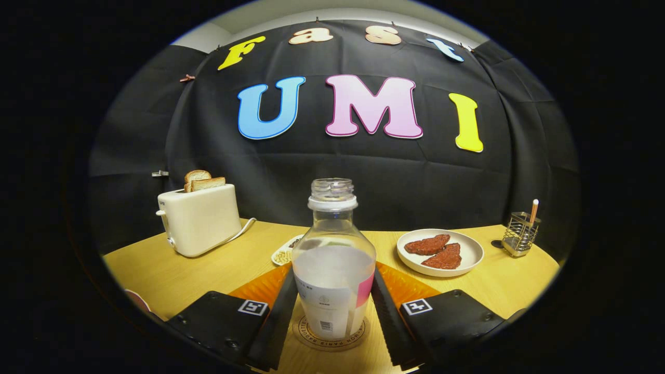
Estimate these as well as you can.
Tell me whether the black cloth wall located at <405, 176> is closer to the camera than the uncapped bottle located at <333, 270>.
nope
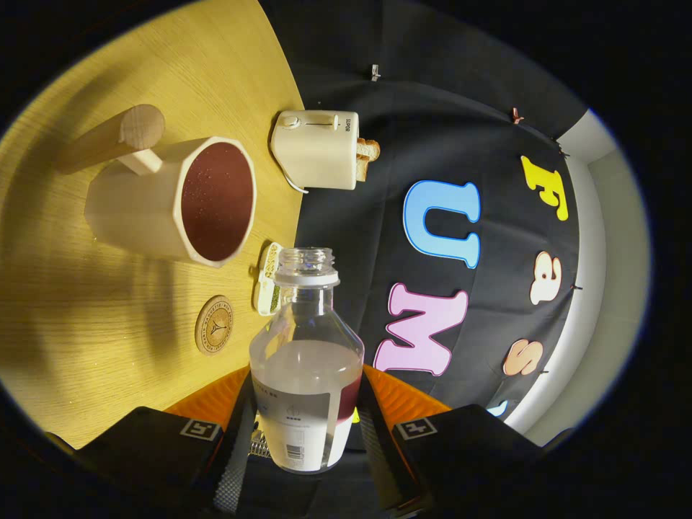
Tell me whether the round coaster located at <214, 325> is closer to the camera than the bottle located at <305, 360>.
nope
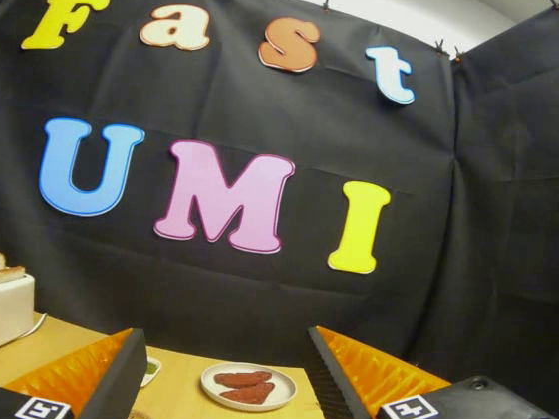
Tell me whether the white plate located at <248, 387> is closer to the camera than the point at <275, 352>.
yep
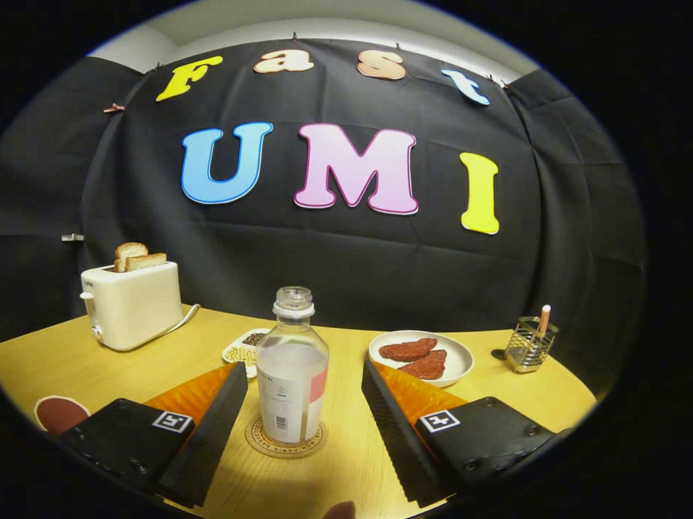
Tell me whether the point at <352, 148> is closer to the camera than the point at <133, 352>.
nope
